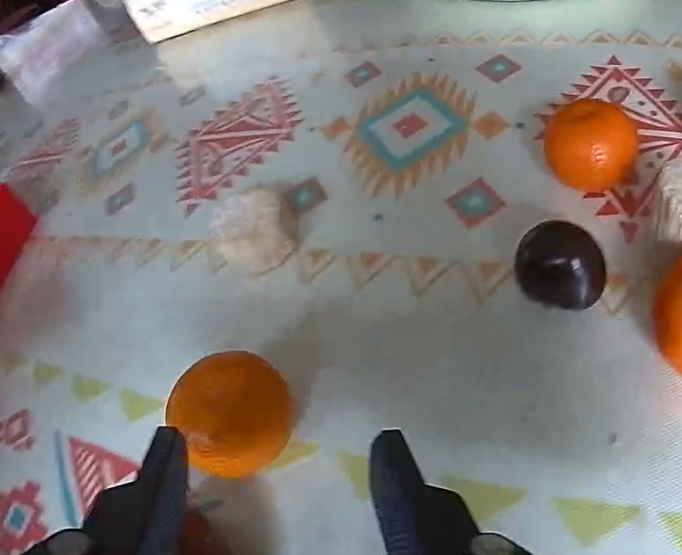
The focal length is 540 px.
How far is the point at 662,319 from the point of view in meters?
0.12

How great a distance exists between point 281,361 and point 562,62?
0.19 meters

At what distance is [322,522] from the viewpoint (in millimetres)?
138

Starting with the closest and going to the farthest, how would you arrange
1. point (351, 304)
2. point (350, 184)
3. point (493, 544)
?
point (493, 544)
point (351, 304)
point (350, 184)

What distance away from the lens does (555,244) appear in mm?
141

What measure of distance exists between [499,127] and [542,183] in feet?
0.12

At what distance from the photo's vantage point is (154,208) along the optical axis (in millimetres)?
252

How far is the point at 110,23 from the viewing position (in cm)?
51.1

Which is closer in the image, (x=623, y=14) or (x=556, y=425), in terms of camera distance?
(x=556, y=425)

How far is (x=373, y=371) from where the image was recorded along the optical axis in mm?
163

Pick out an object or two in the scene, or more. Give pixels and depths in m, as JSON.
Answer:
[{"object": "orange", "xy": [231, 412], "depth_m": 0.137}]

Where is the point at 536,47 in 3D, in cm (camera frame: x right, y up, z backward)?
(9.9, 11.2, -23.7)

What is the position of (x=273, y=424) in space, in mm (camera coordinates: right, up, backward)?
(-18, -40, -143)

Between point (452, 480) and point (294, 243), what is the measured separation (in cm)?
10.8

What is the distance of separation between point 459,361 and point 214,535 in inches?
3.50

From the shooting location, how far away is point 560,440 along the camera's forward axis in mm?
132

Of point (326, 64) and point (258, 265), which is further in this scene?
point (326, 64)

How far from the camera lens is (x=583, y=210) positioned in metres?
0.17
